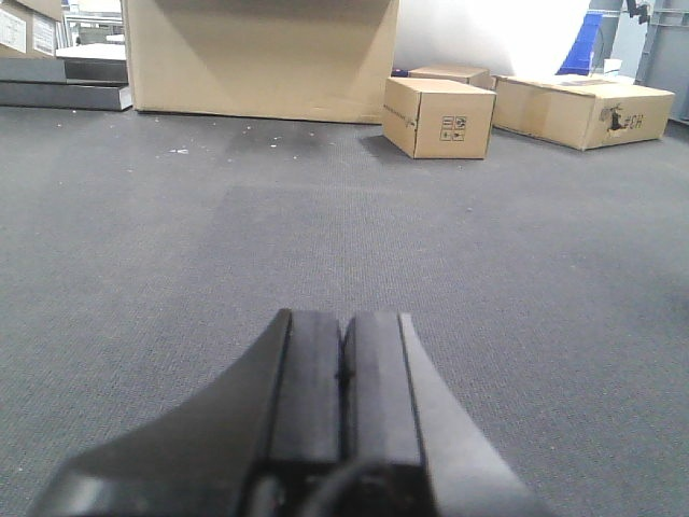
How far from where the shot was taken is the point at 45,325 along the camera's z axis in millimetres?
347

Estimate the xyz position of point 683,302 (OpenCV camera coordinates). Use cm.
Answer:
(27.8, 5.3, 42.5)

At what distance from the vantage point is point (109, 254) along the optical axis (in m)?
0.44

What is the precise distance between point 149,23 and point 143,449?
0.92 m

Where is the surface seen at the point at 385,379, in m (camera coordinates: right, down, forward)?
(0.009, 0.025, 0.092)

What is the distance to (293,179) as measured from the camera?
25.63 inches

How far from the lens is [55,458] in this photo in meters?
0.25

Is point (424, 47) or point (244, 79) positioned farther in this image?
point (424, 47)

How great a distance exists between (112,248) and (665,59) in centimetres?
119.9

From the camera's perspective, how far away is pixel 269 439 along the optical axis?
0.244 ft

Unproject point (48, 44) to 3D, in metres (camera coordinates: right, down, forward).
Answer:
(-0.558, -0.376, 1.060)

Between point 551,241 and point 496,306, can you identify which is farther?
point 551,241

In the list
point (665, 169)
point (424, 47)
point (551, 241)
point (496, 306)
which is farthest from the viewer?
point (424, 47)

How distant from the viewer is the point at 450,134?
2.475ft

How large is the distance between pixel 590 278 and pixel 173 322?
0.34 meters

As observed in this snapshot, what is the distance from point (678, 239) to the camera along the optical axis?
1.785ft

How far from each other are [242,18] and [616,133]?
649 millimetres

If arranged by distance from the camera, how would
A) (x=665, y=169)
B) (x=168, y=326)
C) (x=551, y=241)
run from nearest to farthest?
(x=168, y=326)
(x=551, y=241)
(x=665, y=169)

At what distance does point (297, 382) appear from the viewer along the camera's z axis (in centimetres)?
9.1

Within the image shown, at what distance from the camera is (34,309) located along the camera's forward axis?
14.31 inches

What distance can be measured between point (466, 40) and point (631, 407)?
34.98 inches

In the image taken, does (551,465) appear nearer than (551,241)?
Yes

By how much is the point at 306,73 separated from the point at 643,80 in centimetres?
80.3
